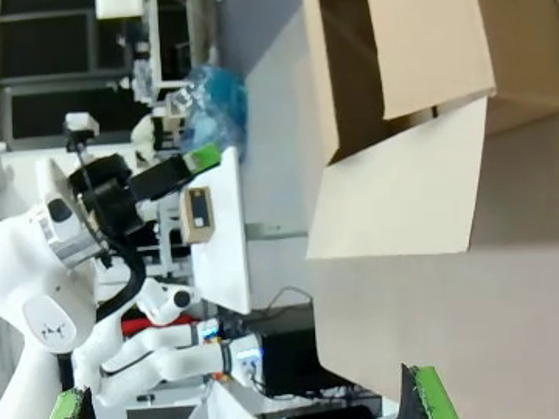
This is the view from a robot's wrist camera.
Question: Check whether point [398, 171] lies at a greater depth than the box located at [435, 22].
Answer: yes

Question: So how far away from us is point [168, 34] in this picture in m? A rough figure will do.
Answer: 5.2 metres

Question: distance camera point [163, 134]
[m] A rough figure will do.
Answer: 5.1 metres

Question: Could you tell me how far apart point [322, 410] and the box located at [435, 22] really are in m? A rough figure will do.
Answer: 2.0 metres

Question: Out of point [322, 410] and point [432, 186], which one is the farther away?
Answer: point [322, 410]

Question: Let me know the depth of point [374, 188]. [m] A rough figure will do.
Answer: 0.6 metres

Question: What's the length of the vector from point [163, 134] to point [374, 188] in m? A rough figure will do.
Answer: 4.7 metres

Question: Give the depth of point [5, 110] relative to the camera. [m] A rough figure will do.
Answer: 5.2 metres

